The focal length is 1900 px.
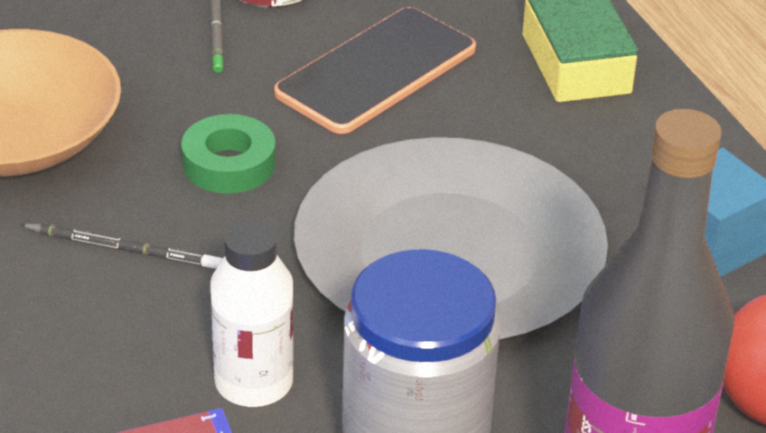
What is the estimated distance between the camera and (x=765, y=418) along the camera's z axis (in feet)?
3.656

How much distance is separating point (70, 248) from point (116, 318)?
2.99 inches

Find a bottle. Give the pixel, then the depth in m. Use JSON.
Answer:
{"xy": [658, 303], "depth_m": 0.908}

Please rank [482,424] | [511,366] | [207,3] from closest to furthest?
1. [482,424]
2. [511,366]
3. [207,3]

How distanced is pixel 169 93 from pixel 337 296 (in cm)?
26.5

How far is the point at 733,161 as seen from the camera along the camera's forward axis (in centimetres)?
125.3

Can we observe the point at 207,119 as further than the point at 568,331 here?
Yes

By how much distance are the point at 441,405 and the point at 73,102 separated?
0.456 m

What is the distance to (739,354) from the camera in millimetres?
1110

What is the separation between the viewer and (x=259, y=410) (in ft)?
3.747

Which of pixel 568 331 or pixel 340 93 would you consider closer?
pixel 568 331

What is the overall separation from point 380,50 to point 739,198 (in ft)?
1.056

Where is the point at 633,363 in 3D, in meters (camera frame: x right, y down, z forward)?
(0.121, 0.072, 0.920)

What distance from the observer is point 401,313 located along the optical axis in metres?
1.014

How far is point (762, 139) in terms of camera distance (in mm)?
2732

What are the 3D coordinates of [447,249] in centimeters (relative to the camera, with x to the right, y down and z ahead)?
(4.3, 2.2, 125.3)

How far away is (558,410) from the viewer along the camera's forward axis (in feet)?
3.770

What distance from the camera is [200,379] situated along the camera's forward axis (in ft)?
3.809
